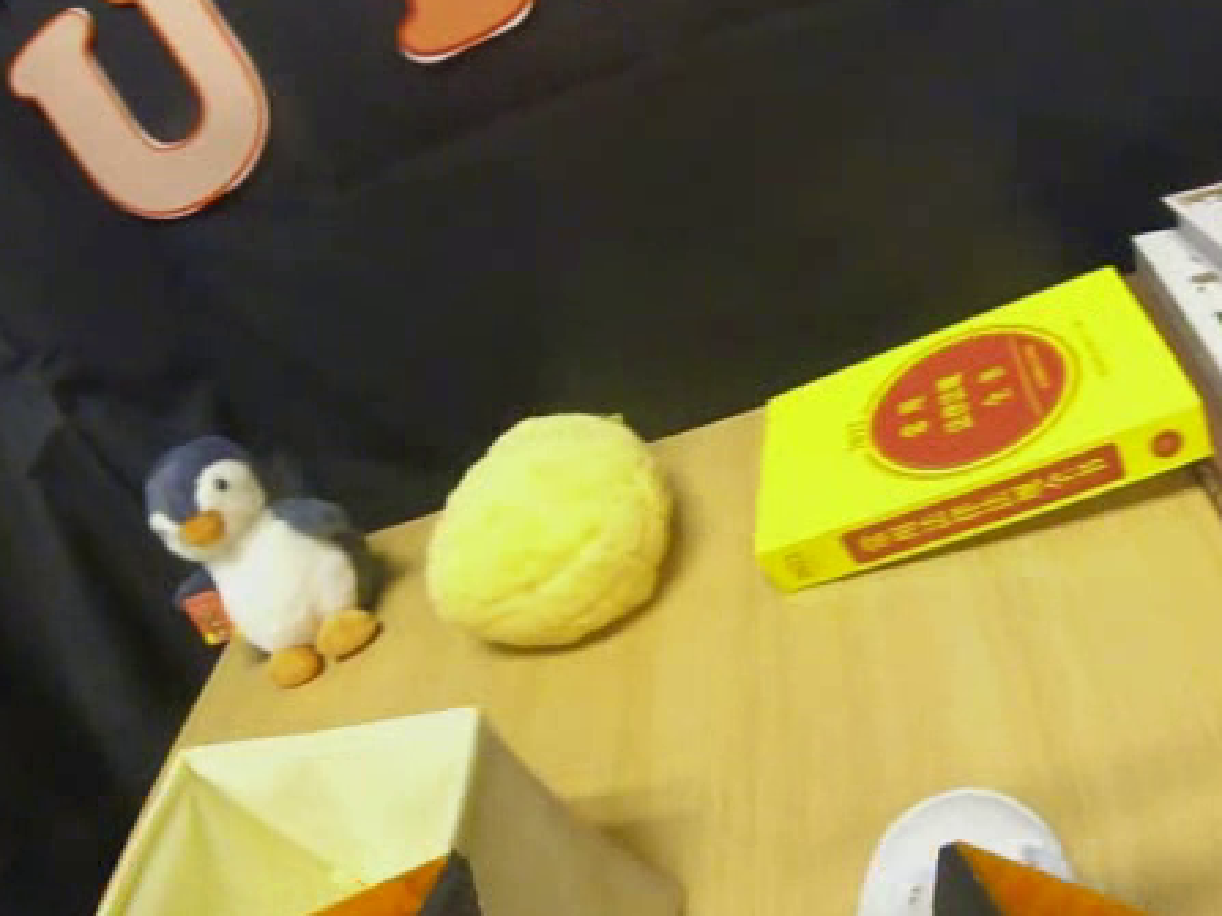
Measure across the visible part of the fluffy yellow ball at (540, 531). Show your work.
Real size ≈ 14.6 cm
Edge pixels: (433, 531), (673, 531)
Size in the image = 673 − 433 = 240 px
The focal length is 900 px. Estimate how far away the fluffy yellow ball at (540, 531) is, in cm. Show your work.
Distance from the camera = focal length × real size / size in the image = 900 × 14.6 / 240 = 54.8 cm
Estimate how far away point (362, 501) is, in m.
0.995
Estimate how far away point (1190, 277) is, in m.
0.504
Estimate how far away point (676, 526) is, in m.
0.630
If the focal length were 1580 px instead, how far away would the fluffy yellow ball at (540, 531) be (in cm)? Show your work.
Distance from the camera = focal length × real size / size in the image = 1580 × 14.6 / 240 = 96.1 cm
